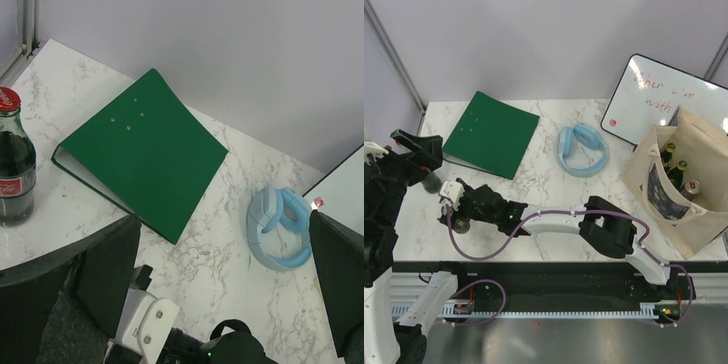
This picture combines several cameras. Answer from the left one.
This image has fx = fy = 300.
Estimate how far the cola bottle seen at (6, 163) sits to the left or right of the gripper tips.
25.3 centimetres to the left.
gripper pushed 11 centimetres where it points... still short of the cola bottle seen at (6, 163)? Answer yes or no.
Yes.
